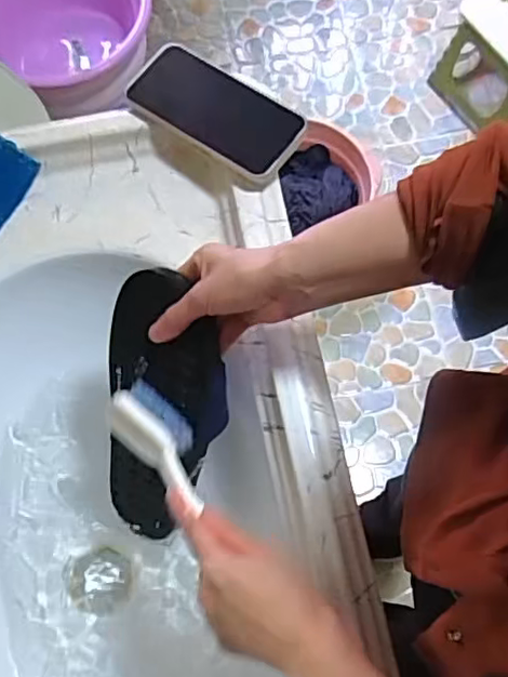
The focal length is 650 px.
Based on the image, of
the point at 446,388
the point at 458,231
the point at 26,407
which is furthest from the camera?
the point at 26,407

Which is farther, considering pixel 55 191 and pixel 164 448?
pixel 55 191

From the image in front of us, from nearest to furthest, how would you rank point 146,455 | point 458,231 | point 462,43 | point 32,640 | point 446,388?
point 458,231, point 446,388, point 146,455, point 32,640, point 462,43

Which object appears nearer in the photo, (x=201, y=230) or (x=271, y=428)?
(x=271, y=428)

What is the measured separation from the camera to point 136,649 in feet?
1.927

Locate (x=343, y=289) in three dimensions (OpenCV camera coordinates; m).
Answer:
(0.063, -0.032, 0.467)

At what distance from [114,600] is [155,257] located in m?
0.331

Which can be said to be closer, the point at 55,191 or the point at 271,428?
the point at 271,428

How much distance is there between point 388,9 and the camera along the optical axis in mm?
1865

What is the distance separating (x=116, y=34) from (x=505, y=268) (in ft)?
4.052

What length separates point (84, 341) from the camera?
0.652 metres

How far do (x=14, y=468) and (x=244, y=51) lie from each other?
1.463 meters

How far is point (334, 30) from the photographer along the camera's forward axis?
1836mm

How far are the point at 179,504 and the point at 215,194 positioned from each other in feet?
0.952

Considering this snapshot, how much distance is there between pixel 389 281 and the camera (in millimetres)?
463

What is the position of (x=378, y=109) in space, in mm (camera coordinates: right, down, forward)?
(312, -557, 1710)

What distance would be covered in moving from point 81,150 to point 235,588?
0.422m

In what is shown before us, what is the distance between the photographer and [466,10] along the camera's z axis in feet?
5.100

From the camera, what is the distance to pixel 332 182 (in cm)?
151.9

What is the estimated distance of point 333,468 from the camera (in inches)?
20.45

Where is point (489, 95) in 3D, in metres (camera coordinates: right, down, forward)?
(0.596, -0.601, 1.744)

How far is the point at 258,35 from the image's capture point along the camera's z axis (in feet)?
5.986

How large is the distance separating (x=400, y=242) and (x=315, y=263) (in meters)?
0.058
